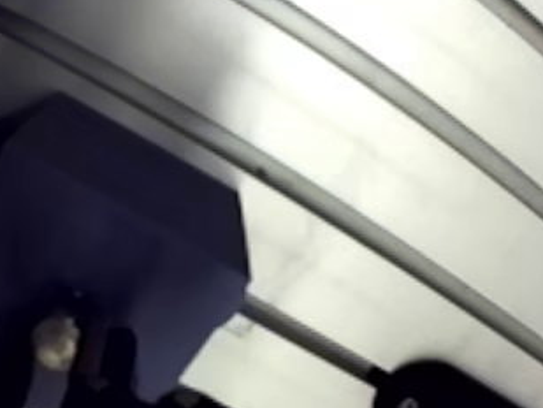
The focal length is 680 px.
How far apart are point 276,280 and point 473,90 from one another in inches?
4.08

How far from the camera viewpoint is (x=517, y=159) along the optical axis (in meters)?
0.25

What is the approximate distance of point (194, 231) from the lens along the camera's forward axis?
18.6 cm

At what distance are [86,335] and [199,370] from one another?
114 mm

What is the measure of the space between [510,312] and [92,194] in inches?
7.34

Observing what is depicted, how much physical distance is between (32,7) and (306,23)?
9.5 centimetres

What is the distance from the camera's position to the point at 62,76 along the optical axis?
0.22 m

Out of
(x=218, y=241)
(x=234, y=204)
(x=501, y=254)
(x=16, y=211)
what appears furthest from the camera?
(x=501, y=254)

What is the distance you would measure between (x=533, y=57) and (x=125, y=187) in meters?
0.16

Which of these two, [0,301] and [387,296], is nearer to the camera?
[0,301]

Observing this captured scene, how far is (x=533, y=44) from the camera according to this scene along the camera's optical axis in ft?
0.79

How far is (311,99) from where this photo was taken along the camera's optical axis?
9.24 inches

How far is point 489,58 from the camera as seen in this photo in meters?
0.23

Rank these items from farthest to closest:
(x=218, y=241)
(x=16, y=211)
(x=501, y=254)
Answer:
(x=501, y=254) → (x=218, y=241) → (x=16, y=211)

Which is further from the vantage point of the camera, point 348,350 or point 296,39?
point 348,350

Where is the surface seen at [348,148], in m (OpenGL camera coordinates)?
(0.028, 0.020, -0.242)

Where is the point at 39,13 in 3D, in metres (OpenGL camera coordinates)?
(-0.077, 0.067, -0.215)

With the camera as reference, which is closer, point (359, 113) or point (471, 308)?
point (359, 113)

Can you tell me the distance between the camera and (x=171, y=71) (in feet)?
0.74

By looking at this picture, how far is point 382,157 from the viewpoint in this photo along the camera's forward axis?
24.4cm

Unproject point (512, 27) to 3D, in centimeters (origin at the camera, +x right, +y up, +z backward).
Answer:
(9.0, 6.6, -23.3)

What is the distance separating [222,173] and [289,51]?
0.05 meters

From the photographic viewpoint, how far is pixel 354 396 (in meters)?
0.28
